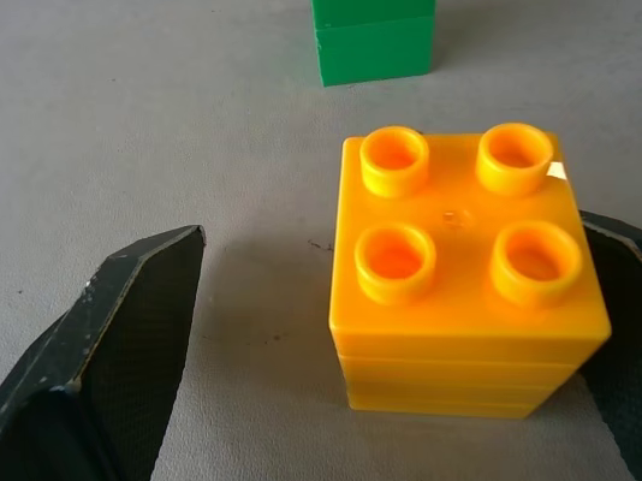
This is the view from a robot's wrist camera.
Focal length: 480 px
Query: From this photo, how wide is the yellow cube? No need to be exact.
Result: About 35 millimeters
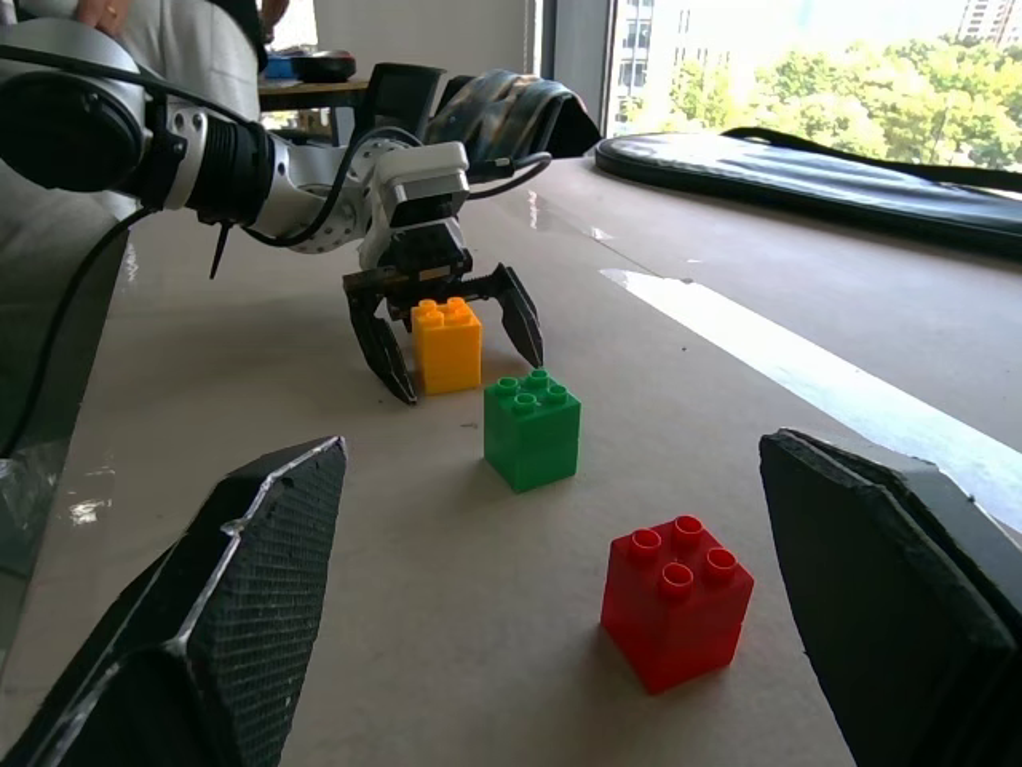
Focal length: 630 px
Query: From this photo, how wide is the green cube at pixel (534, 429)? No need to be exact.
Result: About 43 millimeters
